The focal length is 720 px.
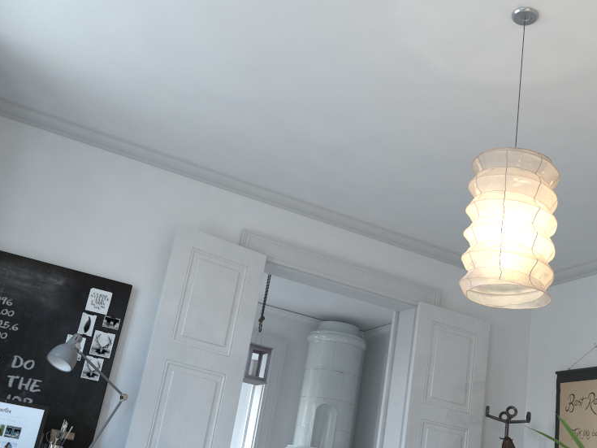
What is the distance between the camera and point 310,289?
7.28 meters

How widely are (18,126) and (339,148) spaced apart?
2.02 m

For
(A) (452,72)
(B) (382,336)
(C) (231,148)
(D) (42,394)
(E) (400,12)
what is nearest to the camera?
(E) (400,12)

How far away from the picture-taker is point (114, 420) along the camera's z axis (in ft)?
14.3

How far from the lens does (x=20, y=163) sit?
15.0 feet

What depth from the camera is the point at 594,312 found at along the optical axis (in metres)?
5.28

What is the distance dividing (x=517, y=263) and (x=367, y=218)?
288 centimetres

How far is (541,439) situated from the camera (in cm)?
539

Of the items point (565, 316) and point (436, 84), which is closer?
point (436, 84)

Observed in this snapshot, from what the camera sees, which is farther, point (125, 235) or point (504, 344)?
point (504, 344)

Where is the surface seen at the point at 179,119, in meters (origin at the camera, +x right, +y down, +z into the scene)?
(-0.71, -0.63, 4.38)

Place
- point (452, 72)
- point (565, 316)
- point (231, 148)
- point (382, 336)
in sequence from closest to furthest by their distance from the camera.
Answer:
point (452, 72) < point (231, 148) < point (565, 316) < point (382, 336)

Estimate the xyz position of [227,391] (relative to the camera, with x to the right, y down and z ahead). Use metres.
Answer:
(-0.46, 1.07, 4.61)

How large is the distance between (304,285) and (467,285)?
15.5 ft

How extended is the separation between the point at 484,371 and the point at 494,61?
9.63ft

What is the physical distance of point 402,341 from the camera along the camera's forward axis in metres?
5.50

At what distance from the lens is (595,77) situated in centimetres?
328

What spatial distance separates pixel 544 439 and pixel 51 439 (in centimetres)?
354

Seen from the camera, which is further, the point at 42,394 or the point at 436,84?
the point at 42,394

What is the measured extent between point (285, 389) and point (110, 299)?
13.1ft

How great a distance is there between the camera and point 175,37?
3.59 metres

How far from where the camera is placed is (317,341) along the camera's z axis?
799cm

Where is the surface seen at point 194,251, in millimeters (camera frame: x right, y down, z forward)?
(-673, 180, 4715)
